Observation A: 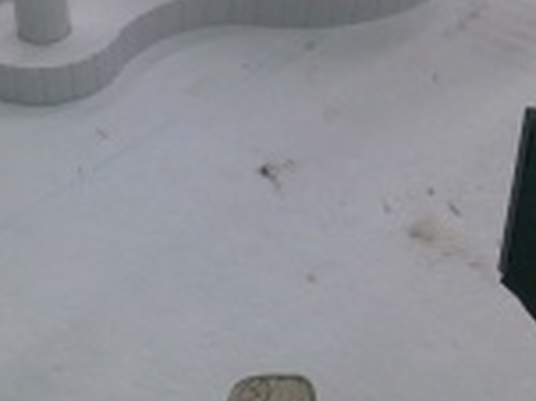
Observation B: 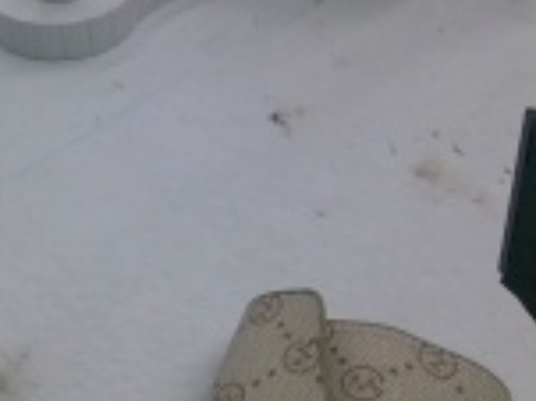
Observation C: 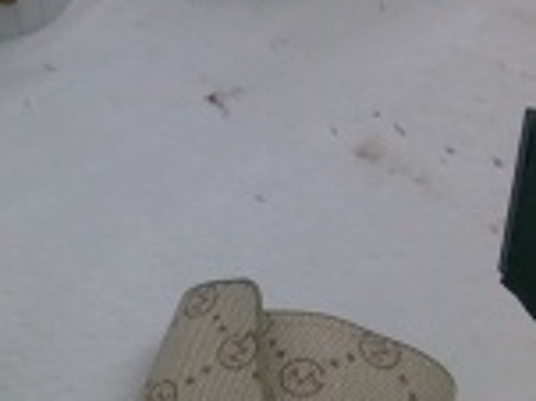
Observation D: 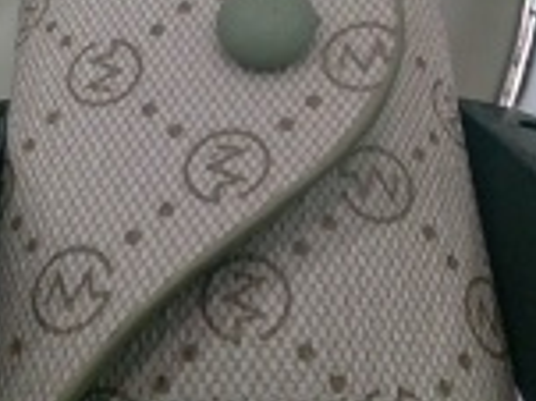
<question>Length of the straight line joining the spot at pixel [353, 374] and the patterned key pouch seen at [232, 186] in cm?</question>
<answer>Looks like 2.1 cm.</answer>
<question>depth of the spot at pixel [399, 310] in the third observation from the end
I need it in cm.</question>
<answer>Around 21.2 cm.</answer>
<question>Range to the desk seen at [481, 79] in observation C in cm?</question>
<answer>27.0 cm, roughly.</answer>
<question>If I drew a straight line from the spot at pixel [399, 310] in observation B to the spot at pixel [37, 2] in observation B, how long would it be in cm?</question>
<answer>Just about 17.2 cm.</answer>
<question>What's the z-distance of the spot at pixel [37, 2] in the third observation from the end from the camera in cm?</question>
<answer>The spot at pixel [37, 2] in the third observation from the end sits about 27.8 cm away.</answer>
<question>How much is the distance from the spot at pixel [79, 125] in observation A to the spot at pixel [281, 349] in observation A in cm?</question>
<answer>It comes to 10.8 cm.</answer>
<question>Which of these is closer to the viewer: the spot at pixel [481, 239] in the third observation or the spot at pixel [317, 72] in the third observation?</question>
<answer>The spot at pixel [481, 239] in the third observation, by the look of it.</answer>
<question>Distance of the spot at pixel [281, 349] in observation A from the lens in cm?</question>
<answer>It's 20.5 cm away.</answer>
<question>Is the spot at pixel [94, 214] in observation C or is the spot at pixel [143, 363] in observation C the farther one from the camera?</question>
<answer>The spot at pixel [94, 214] in observation C is further.</answer>
